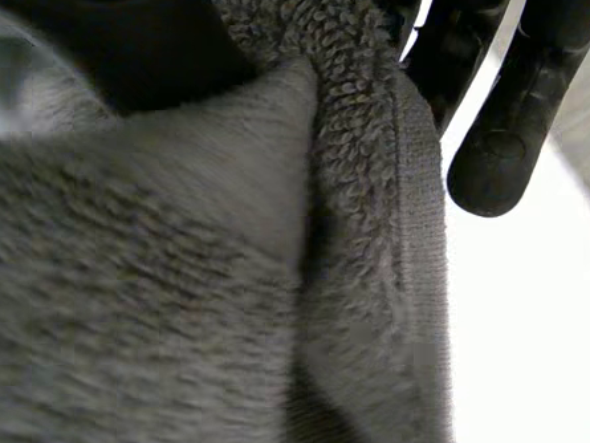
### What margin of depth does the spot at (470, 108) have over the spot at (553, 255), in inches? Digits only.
3.5

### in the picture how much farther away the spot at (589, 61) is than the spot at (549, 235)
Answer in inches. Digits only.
4.7

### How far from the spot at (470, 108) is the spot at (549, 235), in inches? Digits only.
6.5

